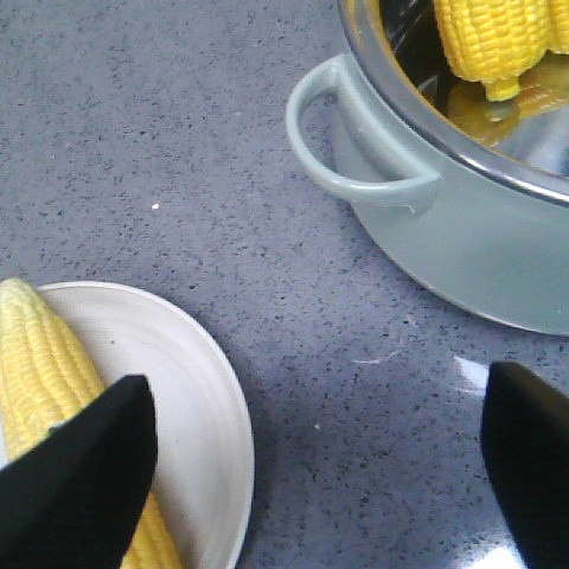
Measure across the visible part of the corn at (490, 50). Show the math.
True size: about 4.8 cm
Opposite edges: (443, 50), (545, 50)
Size in pixels = 545 - 443 = 102 px
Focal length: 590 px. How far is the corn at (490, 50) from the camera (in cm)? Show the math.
Depth = focal length * true size / size in pixels = 590 * 4.8 / 102 = 27.8 cm
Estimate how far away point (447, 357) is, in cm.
31.6
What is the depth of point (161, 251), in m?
0.355
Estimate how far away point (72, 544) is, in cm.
8.0
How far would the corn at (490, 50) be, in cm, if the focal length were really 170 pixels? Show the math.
Depth = focal length * true size / size in pixels = 170 * 4.8 / 102 = 8.0 cm
